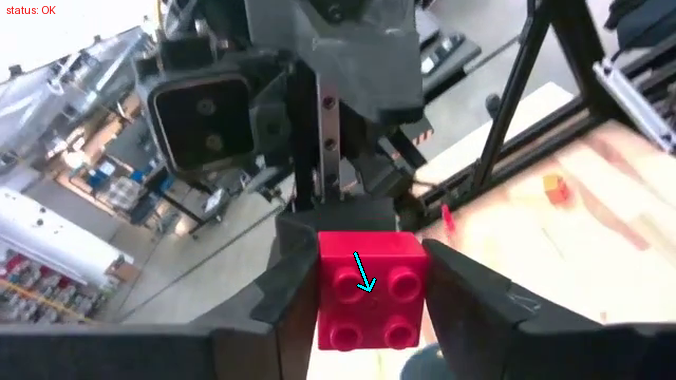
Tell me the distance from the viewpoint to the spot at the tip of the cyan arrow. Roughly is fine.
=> The spot at the tip of the cyan arrow sits about 9 centimetres away.
